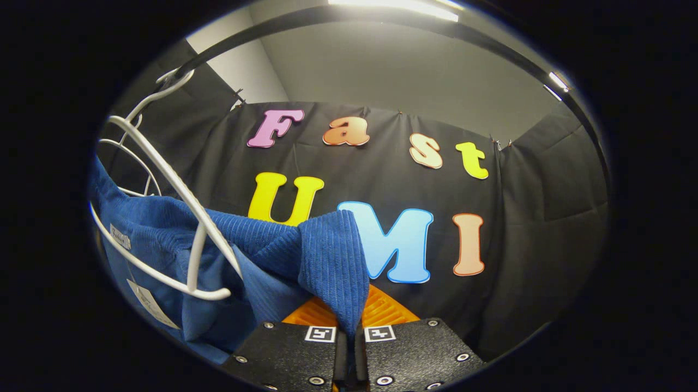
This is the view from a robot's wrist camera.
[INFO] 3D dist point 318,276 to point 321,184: 570 mm
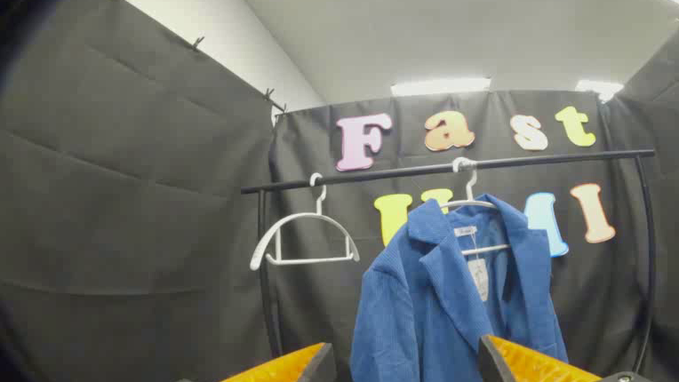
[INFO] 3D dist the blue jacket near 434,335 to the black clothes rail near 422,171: 353 mm
